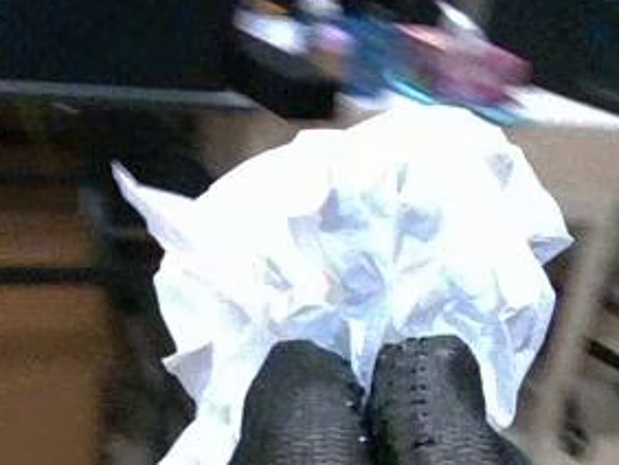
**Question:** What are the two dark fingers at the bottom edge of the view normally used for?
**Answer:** They are used for gripping and holding objects.

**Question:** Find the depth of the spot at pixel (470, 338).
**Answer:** 10.7 cm or so.

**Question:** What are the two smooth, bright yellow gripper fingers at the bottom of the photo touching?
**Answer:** The fingers are black and textured, not smooth yellow.

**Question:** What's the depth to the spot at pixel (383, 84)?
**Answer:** Looks like 109.7 cm.

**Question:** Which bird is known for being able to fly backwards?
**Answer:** The hummingbird is known for being able to fly backwards.

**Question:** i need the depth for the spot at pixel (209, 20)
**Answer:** Somewhere near 95.0 cm.

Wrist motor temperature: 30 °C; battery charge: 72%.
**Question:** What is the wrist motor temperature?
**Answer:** 30 °C

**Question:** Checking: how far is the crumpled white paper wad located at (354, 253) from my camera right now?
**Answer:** The depth is 11.0 cm.

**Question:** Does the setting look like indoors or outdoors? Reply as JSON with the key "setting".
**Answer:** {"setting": "indoors"}

